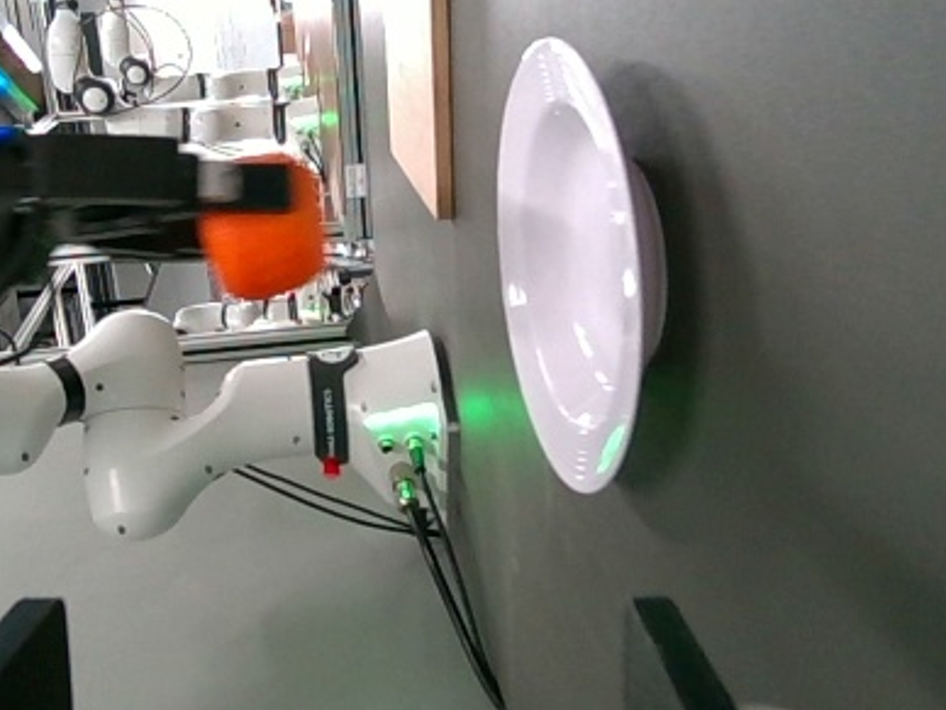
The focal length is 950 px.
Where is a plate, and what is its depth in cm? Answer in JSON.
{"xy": [579, 269], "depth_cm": 50.3}
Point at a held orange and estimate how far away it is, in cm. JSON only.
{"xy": [264, 225], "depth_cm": 37.3}
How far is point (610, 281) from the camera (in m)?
0.465
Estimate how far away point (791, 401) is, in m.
0.323
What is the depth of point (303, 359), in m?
1.035
